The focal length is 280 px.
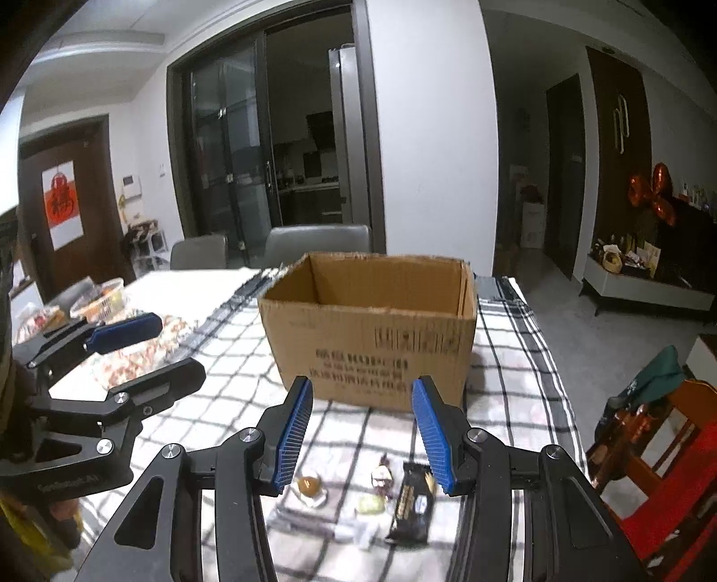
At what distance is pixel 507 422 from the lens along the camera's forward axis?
0.29 meters

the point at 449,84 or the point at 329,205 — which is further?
the point at 329,205

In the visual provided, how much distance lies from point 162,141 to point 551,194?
3.90 m

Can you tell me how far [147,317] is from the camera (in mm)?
145

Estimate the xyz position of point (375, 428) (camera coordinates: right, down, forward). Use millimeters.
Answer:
(16, 144, 309)

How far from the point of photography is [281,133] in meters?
3.19

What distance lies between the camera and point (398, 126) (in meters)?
1.14

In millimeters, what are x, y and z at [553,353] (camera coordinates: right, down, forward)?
(1160, 272, 1380)

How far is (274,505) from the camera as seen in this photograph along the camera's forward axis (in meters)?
0.22

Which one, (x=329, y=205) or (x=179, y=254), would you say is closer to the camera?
(x=179, y=254)

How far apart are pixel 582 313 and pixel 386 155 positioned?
6.126ft

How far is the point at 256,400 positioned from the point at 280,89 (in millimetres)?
4118

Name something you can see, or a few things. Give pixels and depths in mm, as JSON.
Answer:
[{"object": "dark snack packet", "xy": [412, 504], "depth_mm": 213}]

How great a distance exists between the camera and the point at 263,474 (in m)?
0.06

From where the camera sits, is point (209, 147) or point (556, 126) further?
point (556, 126)

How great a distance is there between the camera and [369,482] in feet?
0.81

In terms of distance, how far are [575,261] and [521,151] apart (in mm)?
1616

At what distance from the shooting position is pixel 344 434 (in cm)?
30.5
